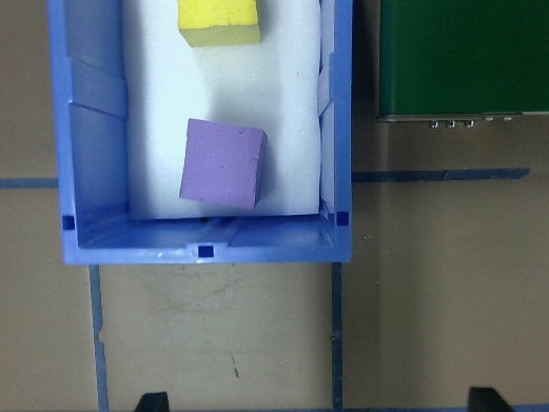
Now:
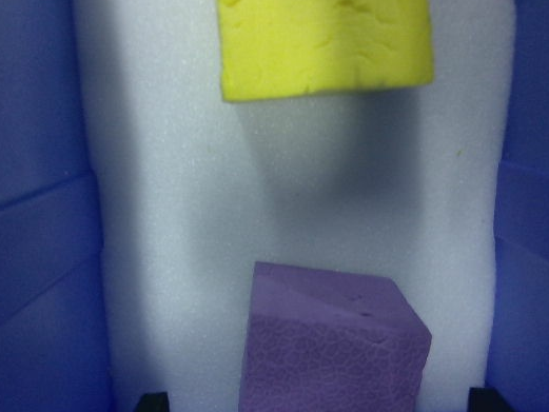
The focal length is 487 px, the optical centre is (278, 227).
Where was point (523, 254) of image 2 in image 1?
[322, 116]
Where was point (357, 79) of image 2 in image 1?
[229, 22]
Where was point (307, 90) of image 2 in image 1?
[210, 26]
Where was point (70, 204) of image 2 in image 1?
[114, 86]
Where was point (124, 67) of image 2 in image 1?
[142, 32]
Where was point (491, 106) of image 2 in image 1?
[312, 52]
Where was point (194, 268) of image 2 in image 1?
[170, 129]
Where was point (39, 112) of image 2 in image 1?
[105, 42]
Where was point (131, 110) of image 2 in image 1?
[144, 51]
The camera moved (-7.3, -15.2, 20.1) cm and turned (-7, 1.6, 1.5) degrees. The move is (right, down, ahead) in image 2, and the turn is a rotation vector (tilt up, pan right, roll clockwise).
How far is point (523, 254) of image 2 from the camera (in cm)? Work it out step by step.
Same point in image 1: (322, 116)
Lens distortion: small
Corrected for the turn = (322, 116) rotated by (7, -1.6, -1.5) degrees = (306, 51)
Parallax in x = 306 - 523 = -217 px
Pixels from centre = 306 - 278 = 28 px
Depth = (focal length × move right - pixels from centre × move ahead) / parallax = (487 × (-7.3) - 28 × 20.1) / (-217) = (-3555.1 - 562.8) / (-217) = -4117.9 / (-217) = 19.0 cm
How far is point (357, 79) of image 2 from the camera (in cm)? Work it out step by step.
Same point in image 1: (229, 22)
Lens distortion: small
Corrected for the turn = (229, 22) rotated by (7, -1.6, -1.5) degrees = (205, -51)
Parallax in x = 205 - 357 = -152 px
Pixels from centre = 205 - 278 = -73 px
Depth = (focal length × move right - pixels from centre × move ahead) / parallax = (487 × (-7.3) - (-73) × 20.1) / (-152) = (-3555.1 - (-1467.3)) / (-152) = -2087.8 / (-152) = 13.7 cm
